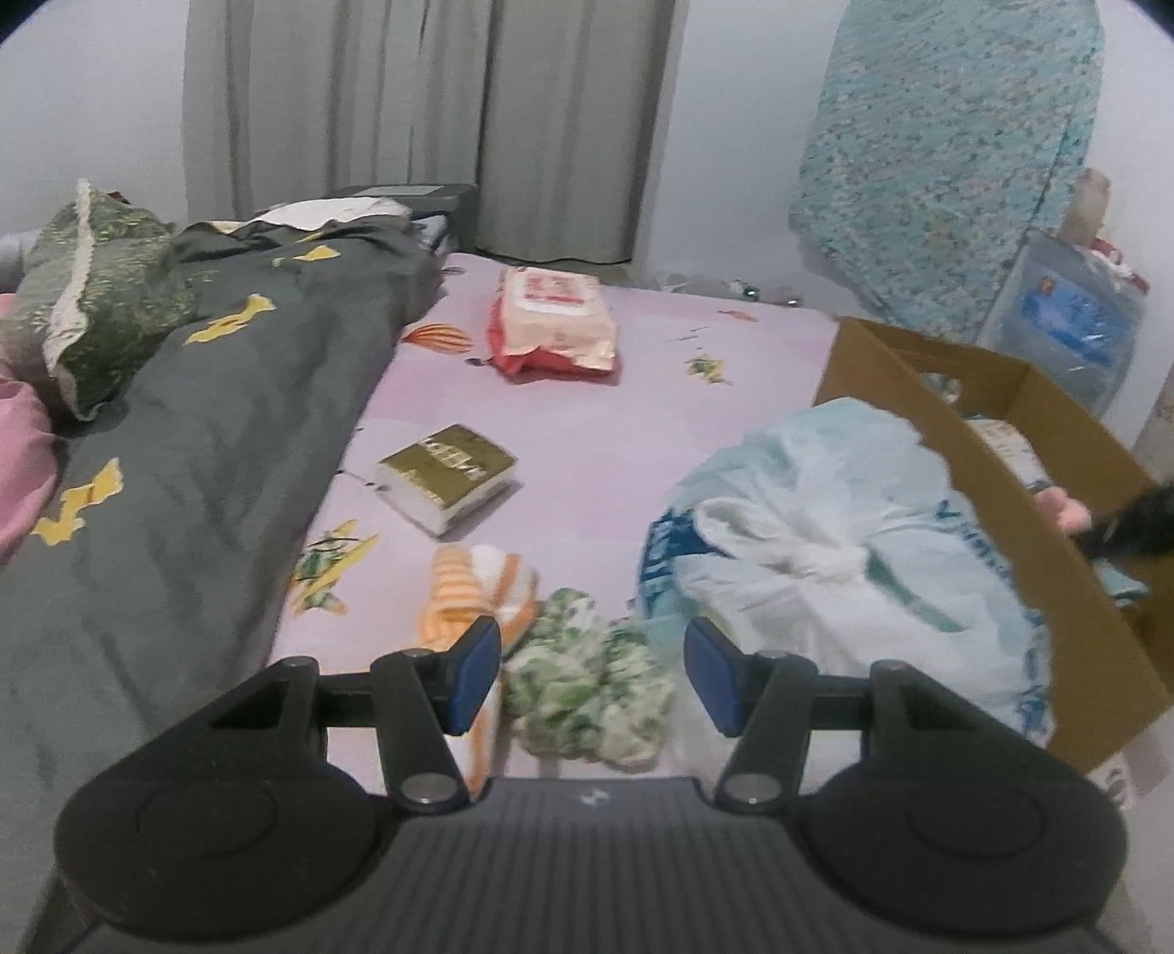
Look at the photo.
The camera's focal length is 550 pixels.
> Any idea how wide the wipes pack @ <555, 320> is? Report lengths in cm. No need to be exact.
11 cm
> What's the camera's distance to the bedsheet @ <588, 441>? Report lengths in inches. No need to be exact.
16 in
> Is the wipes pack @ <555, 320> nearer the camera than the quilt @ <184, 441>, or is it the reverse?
The quilt
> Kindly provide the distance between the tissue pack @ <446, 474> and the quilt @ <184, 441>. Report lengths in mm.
168 mm
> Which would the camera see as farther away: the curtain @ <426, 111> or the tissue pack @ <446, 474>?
The curtain
